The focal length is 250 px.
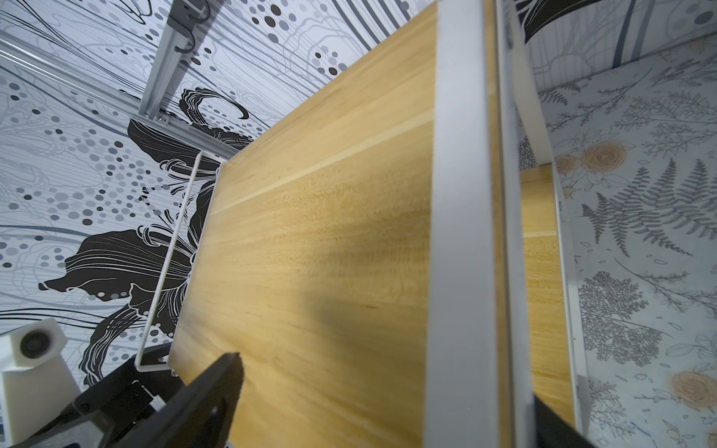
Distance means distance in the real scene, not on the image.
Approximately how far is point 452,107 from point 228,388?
0.119 m

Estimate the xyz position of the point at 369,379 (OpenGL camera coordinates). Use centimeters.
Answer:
(0.5, -5.0, -8.7)

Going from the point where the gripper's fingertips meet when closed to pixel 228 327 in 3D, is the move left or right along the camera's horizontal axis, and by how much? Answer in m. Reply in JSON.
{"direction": "left", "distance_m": 0.089}

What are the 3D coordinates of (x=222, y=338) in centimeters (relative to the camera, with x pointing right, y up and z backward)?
(-9.4, -7.6, -17.8)

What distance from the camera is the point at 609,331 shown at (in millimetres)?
277

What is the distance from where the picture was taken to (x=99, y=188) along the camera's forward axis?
0.570 m

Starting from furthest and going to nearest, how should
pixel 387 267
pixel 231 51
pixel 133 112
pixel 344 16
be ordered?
pixel 133 112 > pixel 231 51 > pixel 344 16 > pixel 387 267

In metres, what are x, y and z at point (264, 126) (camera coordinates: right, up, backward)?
(-0.230, 0.231, -0.639)

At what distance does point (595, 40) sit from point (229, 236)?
0.491m

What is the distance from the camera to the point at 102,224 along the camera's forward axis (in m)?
0.572

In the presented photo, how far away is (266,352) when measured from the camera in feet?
0.443

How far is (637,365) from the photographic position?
257mm

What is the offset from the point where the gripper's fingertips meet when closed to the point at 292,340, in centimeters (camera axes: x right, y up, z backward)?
(-3.1, -0.2, -2.7)

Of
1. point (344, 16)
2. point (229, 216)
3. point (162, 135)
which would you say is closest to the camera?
point (229, 216)

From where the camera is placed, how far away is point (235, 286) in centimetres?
18.5

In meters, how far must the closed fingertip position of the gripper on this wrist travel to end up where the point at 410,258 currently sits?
0.044

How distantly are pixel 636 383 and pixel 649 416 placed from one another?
26mm

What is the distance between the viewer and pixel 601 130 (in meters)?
0.327

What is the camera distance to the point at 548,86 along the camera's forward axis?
391 mm

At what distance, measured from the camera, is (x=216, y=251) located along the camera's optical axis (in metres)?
0.239

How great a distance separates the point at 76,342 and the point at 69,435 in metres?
0.566

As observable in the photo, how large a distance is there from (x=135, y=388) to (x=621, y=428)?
1.636 feet

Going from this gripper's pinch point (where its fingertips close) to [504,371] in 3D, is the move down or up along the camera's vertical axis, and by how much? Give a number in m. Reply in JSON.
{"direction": "up", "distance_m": 0.018}

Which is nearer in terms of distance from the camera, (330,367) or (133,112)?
(330,367)

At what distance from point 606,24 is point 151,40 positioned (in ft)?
2.222

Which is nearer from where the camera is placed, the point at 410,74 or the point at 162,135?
the point at 410,74

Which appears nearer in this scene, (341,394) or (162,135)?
(341,394)
